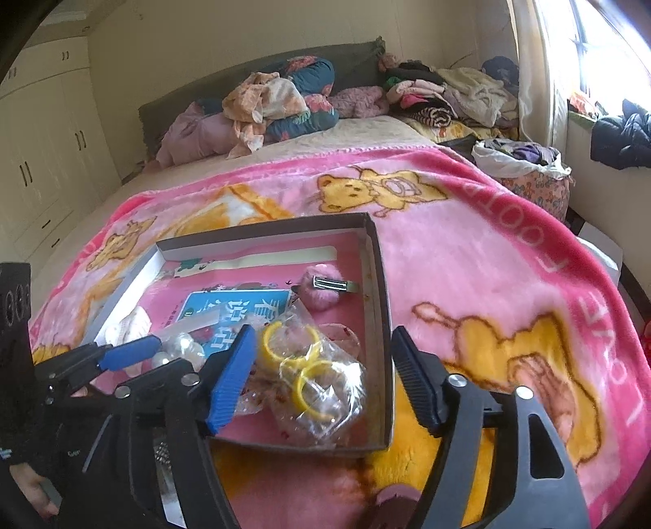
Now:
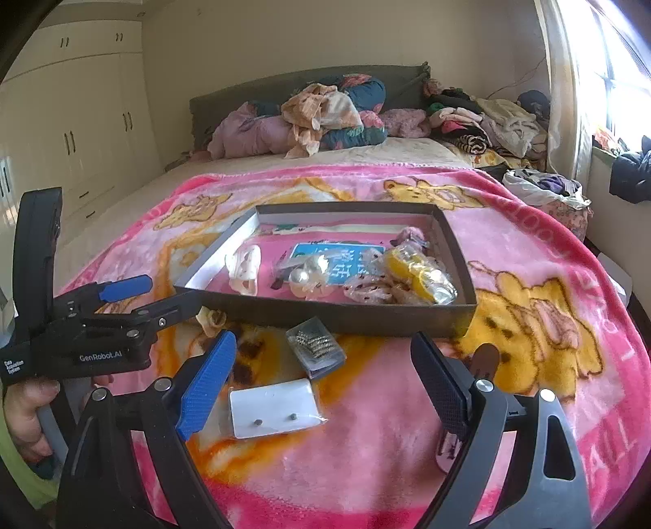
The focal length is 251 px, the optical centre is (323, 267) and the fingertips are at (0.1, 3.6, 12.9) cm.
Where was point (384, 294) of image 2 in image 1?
[253, 405]
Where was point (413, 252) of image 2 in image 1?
[301, 327]
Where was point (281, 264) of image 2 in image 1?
[166, 329]
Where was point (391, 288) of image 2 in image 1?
[266, 390]
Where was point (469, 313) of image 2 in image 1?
[374, 453]
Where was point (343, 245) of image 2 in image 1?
[238, 292]
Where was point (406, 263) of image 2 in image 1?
[278, 359]
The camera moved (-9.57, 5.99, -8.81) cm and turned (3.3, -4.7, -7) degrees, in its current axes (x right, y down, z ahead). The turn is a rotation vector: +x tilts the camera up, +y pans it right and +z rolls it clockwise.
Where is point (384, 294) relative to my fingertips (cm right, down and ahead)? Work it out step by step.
Same point in image 1: (253, 405)
Lens distortion: too large to triangulate
Depth ≈ 21.0 cm
Right of the camera = (x - centre x) · depth / focal length = (384 - 323) · 21.0 / 251 = 5.1 cm
Down from the camera = (y - centre y) · depth / focal length = (294 - 267) · 21.0 / 251 = 2.3 cm
From the fingertips = (right, down, depth) - fingertips = (5.1, 2.3, 21.0) - (0.1, 3.6, 12.9) = (5.0, -1.3, 8.1) cm
Between the fingers? no
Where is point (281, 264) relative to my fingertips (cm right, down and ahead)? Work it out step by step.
Same point in image 1: (166, 329)
Lens distortion: too large to triangulate
Depth ≈ 31.5 cm
Right of the camera = (x - centre x) · depth / focal length = (281 - 323) · 31.5 / 251 = -5.3 cm
Down from the camera = (y - centre y) · depth / focal length = (264 - 267) · 31.5 / 251 = -0.4 cm
From the fingertips = (right, down, depth) - fingertips = (-5.3, -0.4, 31.5) - (0.1, 3.6, 12.9) = (-5.4, -4.0, 18.6) cm
Between the fingers? no
